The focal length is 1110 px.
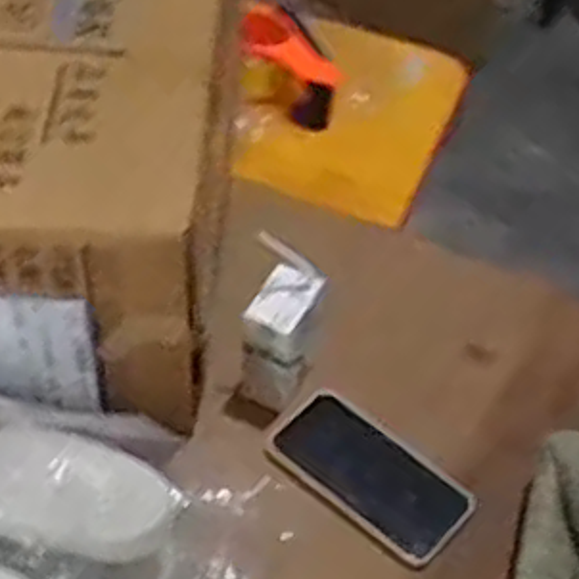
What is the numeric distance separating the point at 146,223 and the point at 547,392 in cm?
46.4

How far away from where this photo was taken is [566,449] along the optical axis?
82.7 centimetres

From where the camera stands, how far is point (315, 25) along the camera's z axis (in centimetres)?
115.6

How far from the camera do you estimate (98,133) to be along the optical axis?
0.748 m

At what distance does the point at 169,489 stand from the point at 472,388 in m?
0.349

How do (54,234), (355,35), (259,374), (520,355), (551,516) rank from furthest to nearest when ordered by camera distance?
(355,35) → (520,355) → (259,374) → (551,516) → (54,234)

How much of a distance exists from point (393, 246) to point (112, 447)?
349mm

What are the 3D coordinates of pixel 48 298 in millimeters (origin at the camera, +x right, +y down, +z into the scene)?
(-164, 6, 758)

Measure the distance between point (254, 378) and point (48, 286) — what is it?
0.702 ft

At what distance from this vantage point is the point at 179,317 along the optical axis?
0.761 m

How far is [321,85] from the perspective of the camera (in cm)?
108.8

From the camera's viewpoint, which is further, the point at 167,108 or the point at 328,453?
the point at 328,453

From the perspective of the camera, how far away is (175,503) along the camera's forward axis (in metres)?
0.767

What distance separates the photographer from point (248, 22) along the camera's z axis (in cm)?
113.6

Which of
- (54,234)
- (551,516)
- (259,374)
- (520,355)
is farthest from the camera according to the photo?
(520,355)

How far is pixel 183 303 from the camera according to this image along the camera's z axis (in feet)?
2.469

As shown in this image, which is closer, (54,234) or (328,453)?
(54,234)

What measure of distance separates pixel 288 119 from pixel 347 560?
47.4 cm

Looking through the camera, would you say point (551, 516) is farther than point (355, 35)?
No

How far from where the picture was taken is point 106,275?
0.729 meters

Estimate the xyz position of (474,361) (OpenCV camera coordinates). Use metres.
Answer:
(0.166, 0.065, 0.993)

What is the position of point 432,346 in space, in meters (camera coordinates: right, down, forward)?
(0.129, 0.051, 1.000)

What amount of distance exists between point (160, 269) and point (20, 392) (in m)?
0.179
